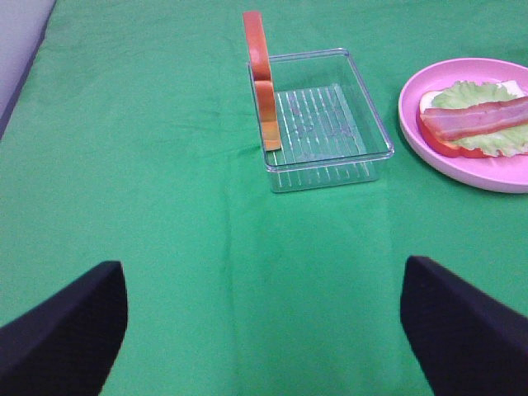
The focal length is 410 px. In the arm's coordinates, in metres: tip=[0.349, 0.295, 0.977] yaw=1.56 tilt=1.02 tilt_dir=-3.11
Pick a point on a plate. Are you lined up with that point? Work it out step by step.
Plate: pixel (503, 173)
Where the gripper would land if it went straight down: below the image
Gap right in the image ≈ 0.252 m
Gap up in the image ≈ 0.227 m
Image right, in the arm's axes = (cos(yaw), sin(yaw)) = (cos(1.56), sin(1.56)) = (0.011, 1.000)
Image up, in the arm's axes = (-sin(yaw), cos(yaw)) = (-1.000, 0.011)
Move = gap right · image right + gap up · image up = 0.252 · (0.011, 1.000) + 0.227 · (-1.000, 0.011) = (-0.224, 0.254) m
New position = tip + move = (0.349, 0.295) + (-0.224, 0.254) = (0.125, 0.549) m
Distance to move = √((-0.224)² + 0.254²) = 0.339 m
Lined up (within 0.02 m)? 0.339 ≥ 0.02, so no
